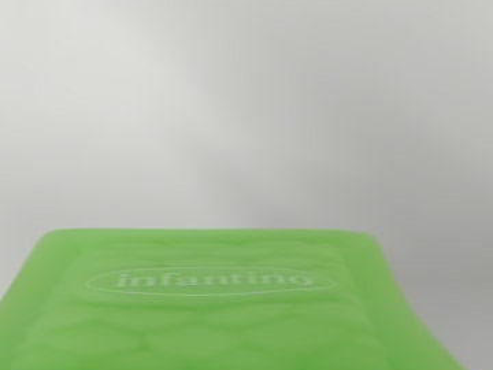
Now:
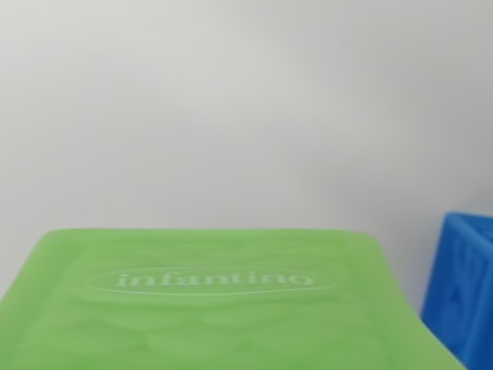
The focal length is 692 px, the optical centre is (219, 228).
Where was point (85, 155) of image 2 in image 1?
out of view
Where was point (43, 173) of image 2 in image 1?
out of view
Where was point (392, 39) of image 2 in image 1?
out of view
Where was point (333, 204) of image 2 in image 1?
out of view
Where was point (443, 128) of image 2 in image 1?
out of view
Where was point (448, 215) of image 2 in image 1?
out of view
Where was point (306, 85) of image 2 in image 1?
out of view
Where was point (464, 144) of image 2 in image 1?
out of view
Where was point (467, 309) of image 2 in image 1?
out of view
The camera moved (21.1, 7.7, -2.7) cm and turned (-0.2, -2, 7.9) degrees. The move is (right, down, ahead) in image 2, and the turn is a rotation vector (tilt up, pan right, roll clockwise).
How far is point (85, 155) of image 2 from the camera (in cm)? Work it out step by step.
In image 1: out of view, so can't triangulate
Depth ≈ 27.1 cm
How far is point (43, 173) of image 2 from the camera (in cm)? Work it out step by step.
In image 1: out of view, so can't triangulate
Depth ≈ 27.3 cm
